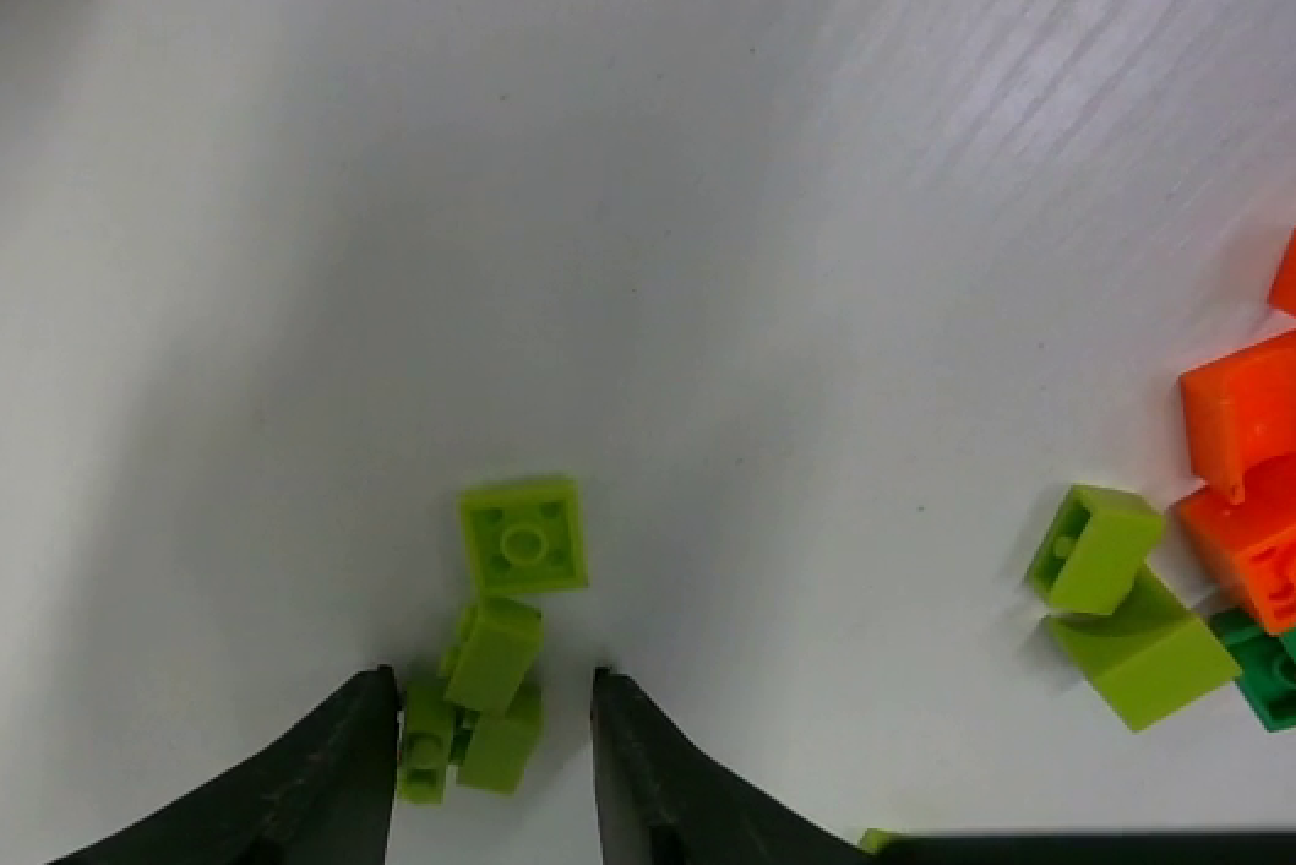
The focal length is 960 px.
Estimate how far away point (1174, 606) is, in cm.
12.8
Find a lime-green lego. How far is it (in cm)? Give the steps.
Pixel: (1103, 535)
Endpoints: (1064, 608), (1125, 493)
Span in the image = √((1125 − 1064)² + (608 − 493)²) = 130 px
Actual span ≈ 1.7 cm
Depth = focal length × actual span / span in the image = 960 × 1.7 / 130 = 12.6 cm
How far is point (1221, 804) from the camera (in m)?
0.162
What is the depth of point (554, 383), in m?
0.122
